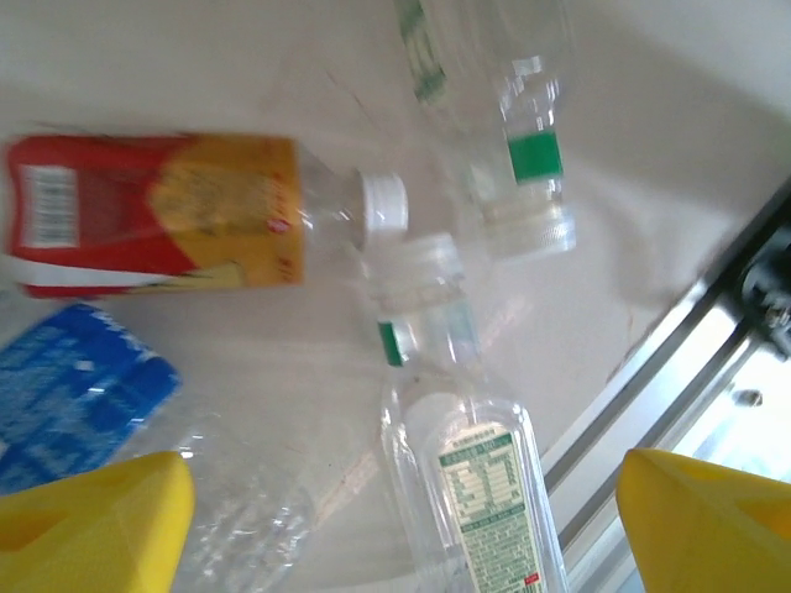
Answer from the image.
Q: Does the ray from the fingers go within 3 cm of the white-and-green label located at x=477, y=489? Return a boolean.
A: False
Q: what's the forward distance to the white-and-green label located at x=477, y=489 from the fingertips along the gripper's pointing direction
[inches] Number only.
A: 2.5
